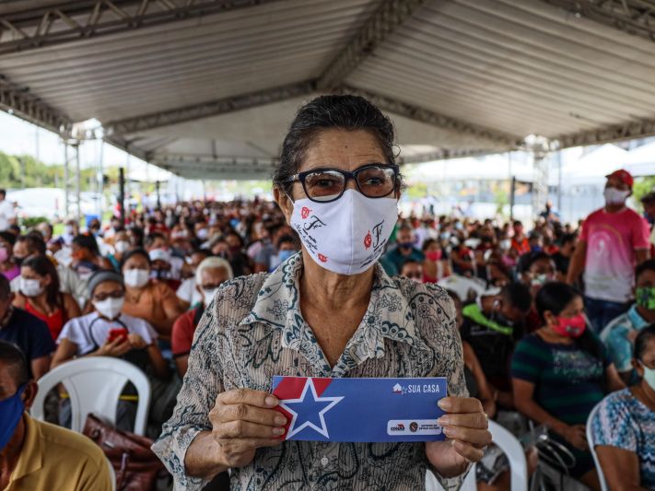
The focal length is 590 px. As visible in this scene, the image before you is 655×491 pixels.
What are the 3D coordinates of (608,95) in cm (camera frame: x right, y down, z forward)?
(601, -321, 1257)

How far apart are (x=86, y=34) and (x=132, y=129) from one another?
30.5ft

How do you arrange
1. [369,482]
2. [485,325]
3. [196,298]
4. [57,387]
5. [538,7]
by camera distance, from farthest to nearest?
[538,7]
[196,298]
[485,325]
[57,387]
[369,482]

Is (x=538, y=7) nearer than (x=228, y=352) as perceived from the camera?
No

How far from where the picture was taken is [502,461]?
2.70 meters

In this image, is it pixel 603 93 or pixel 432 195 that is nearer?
pixel 603 93

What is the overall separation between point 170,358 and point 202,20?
666cm

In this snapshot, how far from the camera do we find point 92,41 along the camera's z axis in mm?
9443

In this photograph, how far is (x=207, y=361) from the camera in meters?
1.29

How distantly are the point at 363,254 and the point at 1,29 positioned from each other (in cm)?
846

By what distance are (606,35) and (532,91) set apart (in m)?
4.25

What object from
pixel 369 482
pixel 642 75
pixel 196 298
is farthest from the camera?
pixel 642 75

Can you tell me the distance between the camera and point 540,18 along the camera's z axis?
9301mm

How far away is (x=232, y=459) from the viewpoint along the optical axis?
1.14 m

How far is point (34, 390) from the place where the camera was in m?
2.09

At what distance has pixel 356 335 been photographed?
1.26 metres

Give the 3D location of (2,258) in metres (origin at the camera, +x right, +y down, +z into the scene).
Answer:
(-3.23, 0.13, 5.94)

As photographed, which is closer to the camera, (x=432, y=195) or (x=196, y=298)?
(x=196, y=298)

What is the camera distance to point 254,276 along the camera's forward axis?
4.59 ft

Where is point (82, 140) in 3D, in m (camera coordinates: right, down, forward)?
(-6.57, -2.82, 16.02)

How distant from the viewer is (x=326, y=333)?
51.2 inches

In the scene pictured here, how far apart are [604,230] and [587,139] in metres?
13.0

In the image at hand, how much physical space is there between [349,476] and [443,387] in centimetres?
28
